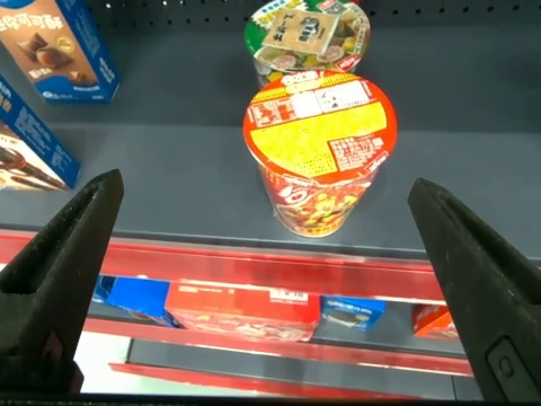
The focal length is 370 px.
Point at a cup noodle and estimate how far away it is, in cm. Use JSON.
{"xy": [320, 118], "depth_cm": 23.0}
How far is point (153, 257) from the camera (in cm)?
33.0
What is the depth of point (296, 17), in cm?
29.5
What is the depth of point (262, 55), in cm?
27.3
